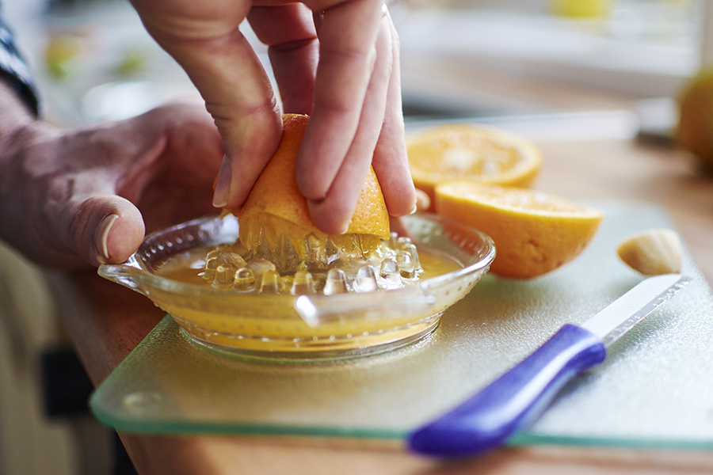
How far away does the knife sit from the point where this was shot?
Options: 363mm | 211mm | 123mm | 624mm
363mm

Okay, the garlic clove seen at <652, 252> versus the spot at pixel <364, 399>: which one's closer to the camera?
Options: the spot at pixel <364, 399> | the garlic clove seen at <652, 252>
the spot at pixel <364, 399>

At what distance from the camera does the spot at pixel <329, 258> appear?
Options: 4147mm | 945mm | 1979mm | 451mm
451mm

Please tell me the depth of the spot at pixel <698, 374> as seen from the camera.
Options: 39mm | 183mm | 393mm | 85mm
393mm

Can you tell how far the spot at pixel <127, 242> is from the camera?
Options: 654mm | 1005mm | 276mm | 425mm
425mm

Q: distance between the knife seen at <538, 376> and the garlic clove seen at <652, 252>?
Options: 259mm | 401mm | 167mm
167mm

